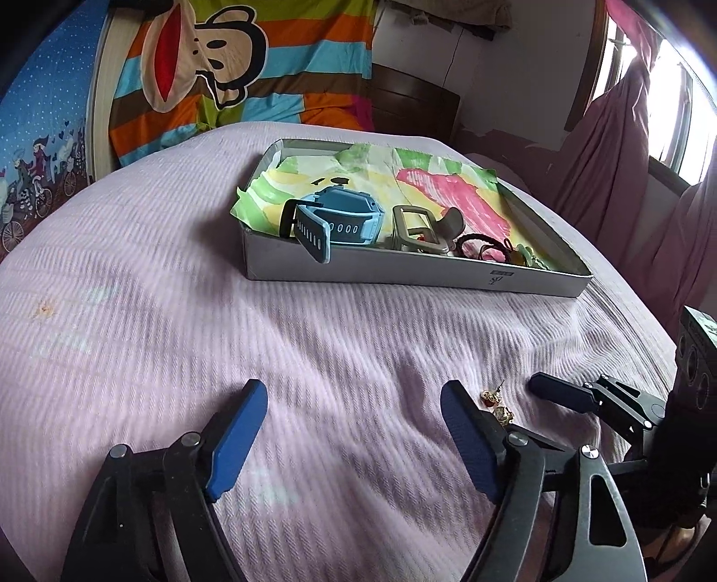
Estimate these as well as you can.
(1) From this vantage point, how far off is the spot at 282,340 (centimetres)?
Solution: About 14.4cm.
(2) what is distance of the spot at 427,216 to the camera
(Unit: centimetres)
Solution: The camera is 20.3cm from the spot at 427,216.
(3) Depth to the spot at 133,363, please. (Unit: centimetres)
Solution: I'd say 8.7cm.
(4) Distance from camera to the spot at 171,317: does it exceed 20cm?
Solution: no
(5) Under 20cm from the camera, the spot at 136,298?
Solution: yes
